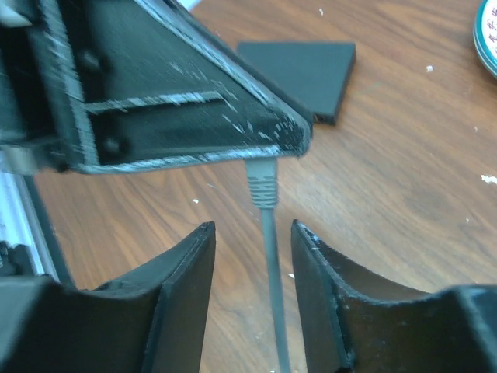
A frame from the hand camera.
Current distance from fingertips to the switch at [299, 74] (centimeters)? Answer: 26.8
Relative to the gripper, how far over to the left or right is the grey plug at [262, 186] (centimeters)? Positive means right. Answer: 0.4
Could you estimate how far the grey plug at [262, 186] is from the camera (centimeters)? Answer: 12.4
